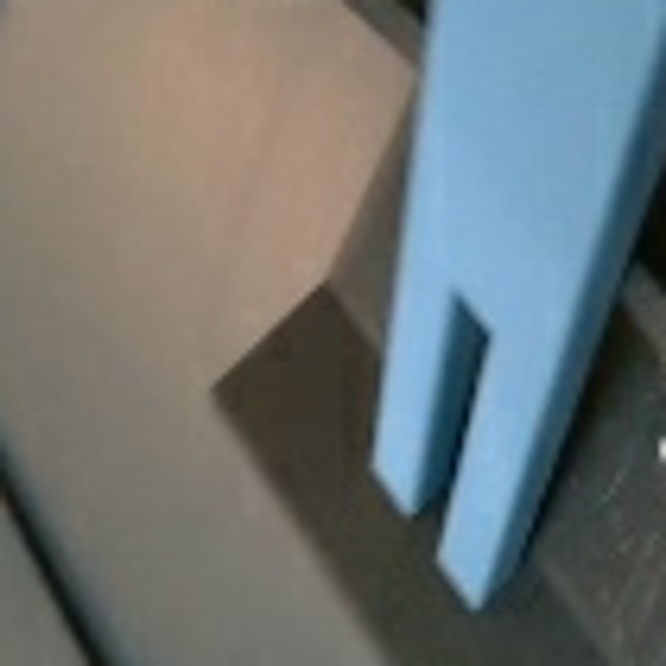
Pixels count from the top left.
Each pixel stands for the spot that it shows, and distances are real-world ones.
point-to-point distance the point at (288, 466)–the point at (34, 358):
152mm
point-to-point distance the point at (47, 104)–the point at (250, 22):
97mm
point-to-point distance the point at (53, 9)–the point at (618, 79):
263mm
